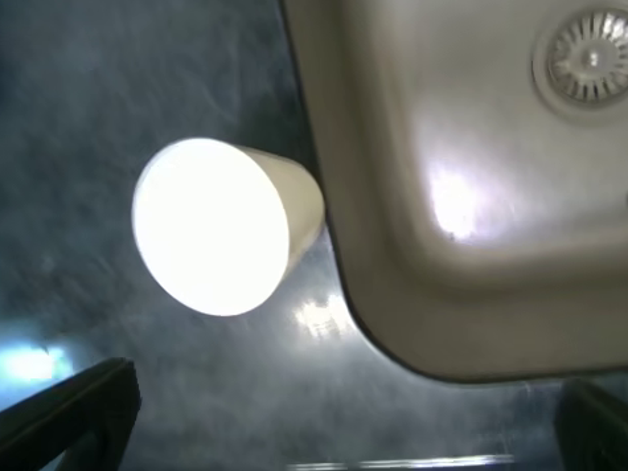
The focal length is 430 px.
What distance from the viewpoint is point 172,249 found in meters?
0.200

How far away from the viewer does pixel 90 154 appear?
308mm

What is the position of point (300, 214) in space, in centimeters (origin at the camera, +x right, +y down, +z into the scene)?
(-0.6, -1.0, 20.7)

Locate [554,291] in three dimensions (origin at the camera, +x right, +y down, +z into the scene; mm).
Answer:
(206, 48, 355)

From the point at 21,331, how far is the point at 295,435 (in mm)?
240

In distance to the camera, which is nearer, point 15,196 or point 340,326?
point 340,326

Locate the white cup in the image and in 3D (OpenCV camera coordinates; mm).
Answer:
(217, 225), at (-41, -4, 191)

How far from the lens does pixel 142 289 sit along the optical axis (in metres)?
0.319

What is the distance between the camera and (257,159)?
0.191m

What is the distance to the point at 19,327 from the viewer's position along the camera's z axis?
36.4cm

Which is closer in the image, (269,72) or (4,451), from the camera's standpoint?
(4,451)

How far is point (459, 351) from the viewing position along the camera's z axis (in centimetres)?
29.9

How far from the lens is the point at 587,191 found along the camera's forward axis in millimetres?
373

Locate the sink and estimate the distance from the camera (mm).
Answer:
(546, 224), 385 mm

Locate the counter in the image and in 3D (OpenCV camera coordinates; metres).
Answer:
(44, 89), at (-0.183, -0.099, 0.308)

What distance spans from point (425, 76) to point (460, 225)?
5.65 inches

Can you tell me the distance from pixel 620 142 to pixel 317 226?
30.2 centimetres

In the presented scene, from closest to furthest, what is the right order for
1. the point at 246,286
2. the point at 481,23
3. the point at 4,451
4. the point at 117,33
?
1. the point at 4,451
2. the point at 246,286
3. the point at 117,33
4. the point at 481,23

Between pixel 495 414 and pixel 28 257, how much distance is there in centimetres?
35.3

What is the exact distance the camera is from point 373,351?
0.273m
